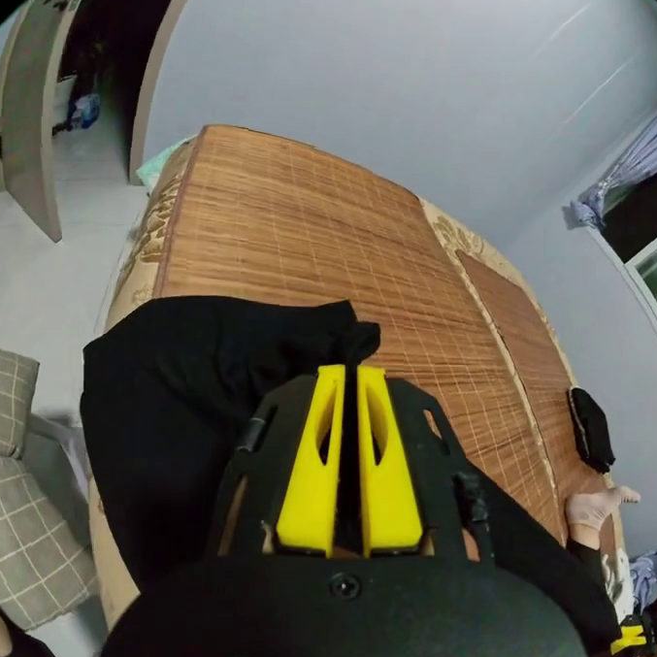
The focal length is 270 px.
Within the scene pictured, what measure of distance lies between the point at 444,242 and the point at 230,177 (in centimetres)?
83.7

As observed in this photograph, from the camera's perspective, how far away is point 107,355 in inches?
10.87

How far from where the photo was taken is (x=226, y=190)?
1.863 ft

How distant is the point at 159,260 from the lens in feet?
1.277

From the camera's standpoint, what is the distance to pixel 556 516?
0.487 meters

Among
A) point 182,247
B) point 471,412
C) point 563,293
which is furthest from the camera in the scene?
point 563,293

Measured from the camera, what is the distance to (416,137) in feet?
5.022

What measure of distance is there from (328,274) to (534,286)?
8.452 feet

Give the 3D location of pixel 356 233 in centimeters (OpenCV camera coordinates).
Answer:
(7.3, -25.6, 71.7)

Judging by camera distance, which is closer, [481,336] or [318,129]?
[481,336]

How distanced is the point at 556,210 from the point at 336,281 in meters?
2.880

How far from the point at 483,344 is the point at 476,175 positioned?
70.80 inches

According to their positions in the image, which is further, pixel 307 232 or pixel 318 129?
pixel 318 129

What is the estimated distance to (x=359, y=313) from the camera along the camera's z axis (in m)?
0.533

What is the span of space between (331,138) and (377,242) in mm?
1193

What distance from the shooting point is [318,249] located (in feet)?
1.943

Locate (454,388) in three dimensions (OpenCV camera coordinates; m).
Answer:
(0.276, 0.126, 0.548)

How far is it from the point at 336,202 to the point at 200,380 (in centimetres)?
65.7

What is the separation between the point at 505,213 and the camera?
2.143 m

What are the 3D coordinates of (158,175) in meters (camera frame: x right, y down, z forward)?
(-0.605, -0.570, 0.809)

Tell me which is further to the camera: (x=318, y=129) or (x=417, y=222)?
(x=318, y=129)

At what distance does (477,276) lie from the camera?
3.406ft

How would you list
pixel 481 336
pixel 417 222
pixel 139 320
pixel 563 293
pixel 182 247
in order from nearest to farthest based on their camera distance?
pixel 139 320, pixel 182 247, pixel 481 336, pixel 417 222, pixel 563 293
